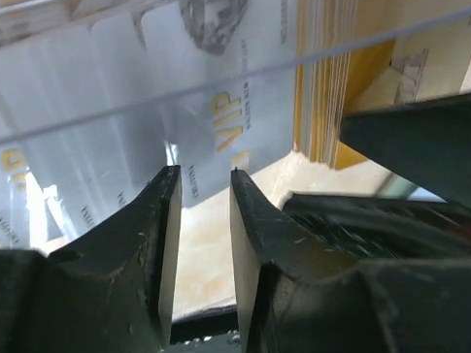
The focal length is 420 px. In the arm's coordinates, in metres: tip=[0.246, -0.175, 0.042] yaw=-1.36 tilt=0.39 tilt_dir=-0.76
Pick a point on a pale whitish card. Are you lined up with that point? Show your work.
Pale whitish card: pixel (230, 120)
Spot straight below the gripper: (194, 164)
Error right in the picture ≈ 0.015 m
Error up in the picture ≈ 0.015 m
Picture right, in the arm's axes = (cos(yaw), sin(yaw)) = (cos(-1.36), sin(-1.36)) = (0.209, -0.978)
Picture up, in the arm's axes = (-sin(yaw), cos(yaw)) = (0.978, 0.209)
Move = error right × picture right + error up × picture up = 0.015 × (0.209, -0.978) + 0.015 × (0.978, 0.209) = (0.018, -0.012) m
New position = tip + move = (0.246, -0.175) + (0.018, -0.012) = (0.264, -0.187) m
Distance to move = √(0.018² + (-0.012)²) = 0.022 m
Lined up (within 0.02 m)? 0.022 ≥ 0.02, so no
